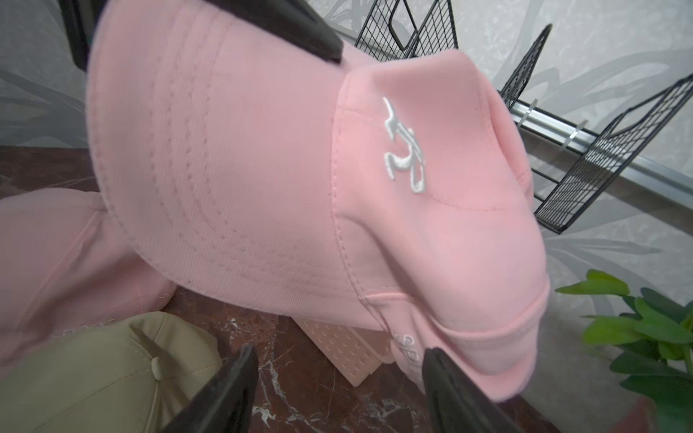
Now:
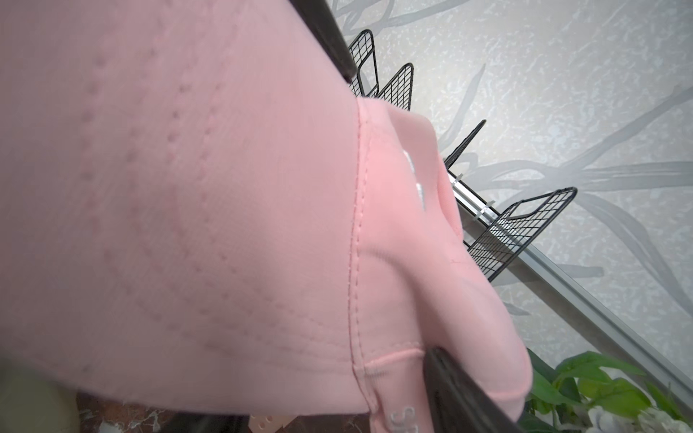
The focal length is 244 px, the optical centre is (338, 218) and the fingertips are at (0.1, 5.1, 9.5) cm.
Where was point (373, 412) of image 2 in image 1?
[386, 332]
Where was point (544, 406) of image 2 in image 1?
[669, 348]
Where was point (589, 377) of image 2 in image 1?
out of view
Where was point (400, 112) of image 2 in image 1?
[405, 68]
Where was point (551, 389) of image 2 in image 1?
[678, 329]
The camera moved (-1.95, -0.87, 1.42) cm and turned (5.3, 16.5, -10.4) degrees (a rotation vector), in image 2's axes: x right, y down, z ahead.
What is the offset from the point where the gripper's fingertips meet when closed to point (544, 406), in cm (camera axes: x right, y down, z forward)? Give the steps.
In image 1: (669, 348)
Lens distortion: small
Corrected for the turn = (669, 348) rotated by (-5.3, -16.5, 10.4) degrees = (512, 381)
Disparity in x = 512 - 544 = -32 px
Pixels from centre = 512 - 338 = 174 px
Depth = (focal length · move right - pixels from centre · move ahead) / disparity = (244 · (-1.95) - 174 · 1.42) / (-32) = (-475.8 - 247.08) / (-32) = -722.88 / (-32) = 22.6 cm
Right of the camera ≈ 19.2 cm
Down from the camera ≈ 16.3 cm
From the fingertips = (right, down, depth) - fingertips = (19.2, 16.3, 22.6) - (0.1, 5.1, 9.5) = (19.1, 11.2, 13.1) cm
Between the fingers? no
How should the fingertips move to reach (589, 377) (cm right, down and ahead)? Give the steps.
In image 1: out of view, so can't triangulate
Depth ≈ 21.2 cm
Right of the camera ≈ 21.9 cm
Down from the camera ≈ 13.0 cm
From the fingertips = (right, down, depth) - fingertips = (21.9, 13.0, 21.2) - (0.1, 5.1, 9.5) = (21.8, 7.9, 11.7) cm
Between the fingers? no
